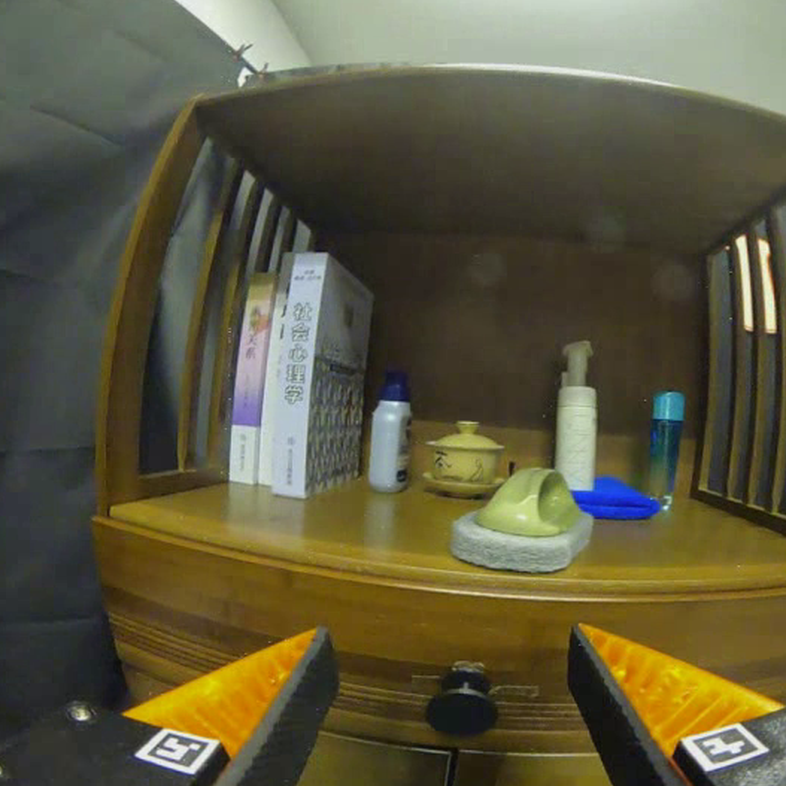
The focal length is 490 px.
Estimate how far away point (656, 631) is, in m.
0.231
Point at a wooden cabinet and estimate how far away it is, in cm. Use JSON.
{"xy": [473, 618], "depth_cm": 23.9}
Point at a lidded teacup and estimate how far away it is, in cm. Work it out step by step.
Pixel: (466, 455)
Opposite edges: (425, 460), (506, 460)
Apparent size = 506 - 425 = 81 px
True size: about 8.1 cm
Depth = focal length * true size / apparent size = 490 * 8.1 / 81 = 49.0 cm
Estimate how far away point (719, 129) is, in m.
0.271
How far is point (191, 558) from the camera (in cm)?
25.1
